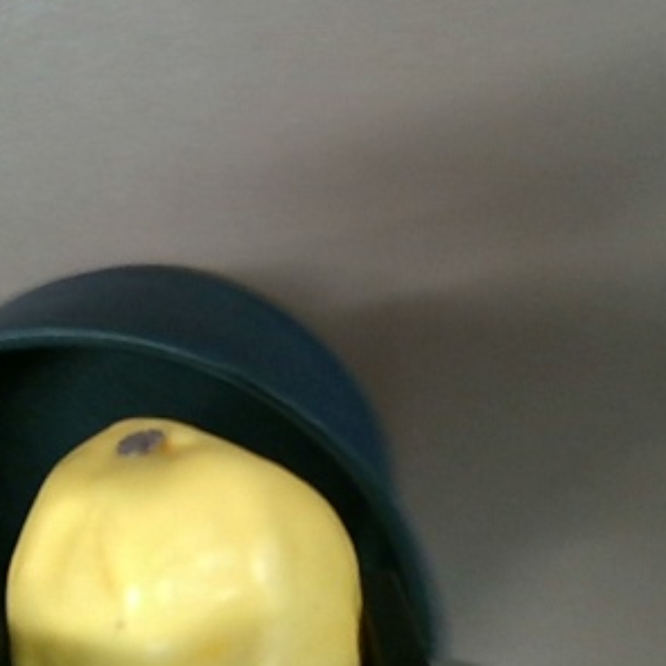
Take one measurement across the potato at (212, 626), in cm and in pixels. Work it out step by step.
Actual span ≈ 5.2 cm
Endpoints: (7, 626), (360, 626)
Span in pixels = 360 - 7 = 353 px
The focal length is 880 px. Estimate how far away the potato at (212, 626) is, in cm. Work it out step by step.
Distance from the camera = focal length × actual span / span in pixels = 880 × 5.2 / 353 = 13.0 cm
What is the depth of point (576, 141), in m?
0.253
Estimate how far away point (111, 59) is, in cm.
25.9
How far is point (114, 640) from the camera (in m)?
0.121
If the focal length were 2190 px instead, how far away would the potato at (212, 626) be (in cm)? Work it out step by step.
Distance from the camera = focal length × actual span / span in pixels = 2190 × 5.2 / 353 = 32.3 cm
